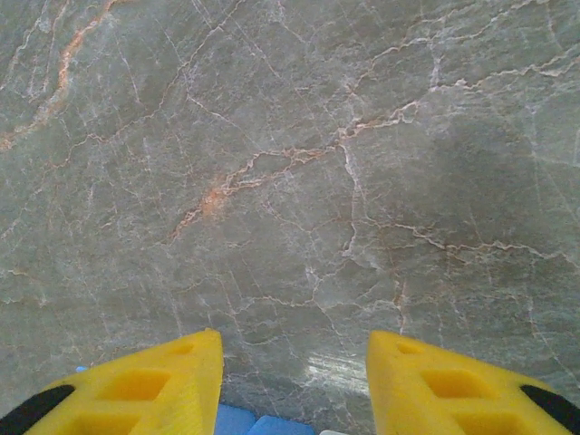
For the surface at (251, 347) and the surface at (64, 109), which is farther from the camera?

surface at (64, 109)

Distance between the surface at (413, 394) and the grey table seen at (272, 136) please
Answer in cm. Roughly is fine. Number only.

10

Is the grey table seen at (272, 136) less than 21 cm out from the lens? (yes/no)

yes

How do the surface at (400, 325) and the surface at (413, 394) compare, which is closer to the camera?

surface at (413, 394)

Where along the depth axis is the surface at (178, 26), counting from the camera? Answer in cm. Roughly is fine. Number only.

15

